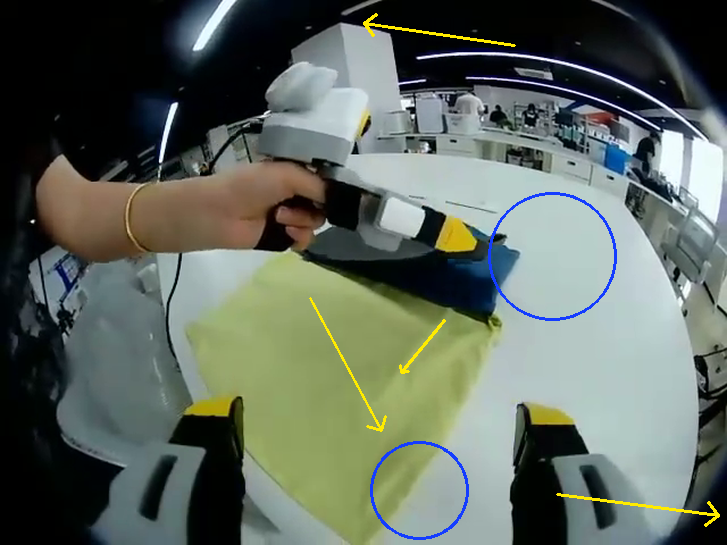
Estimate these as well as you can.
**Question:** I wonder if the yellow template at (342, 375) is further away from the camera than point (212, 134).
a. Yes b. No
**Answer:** b

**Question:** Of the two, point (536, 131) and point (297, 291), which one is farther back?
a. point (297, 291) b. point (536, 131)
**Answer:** b

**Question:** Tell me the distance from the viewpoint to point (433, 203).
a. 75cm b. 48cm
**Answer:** b

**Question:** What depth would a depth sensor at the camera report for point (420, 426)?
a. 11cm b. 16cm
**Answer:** b

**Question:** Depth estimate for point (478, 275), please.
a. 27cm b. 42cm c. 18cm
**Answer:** a

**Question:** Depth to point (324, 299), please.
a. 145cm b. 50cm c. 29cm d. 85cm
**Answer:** c

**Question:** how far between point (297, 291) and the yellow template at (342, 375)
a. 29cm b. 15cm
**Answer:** b

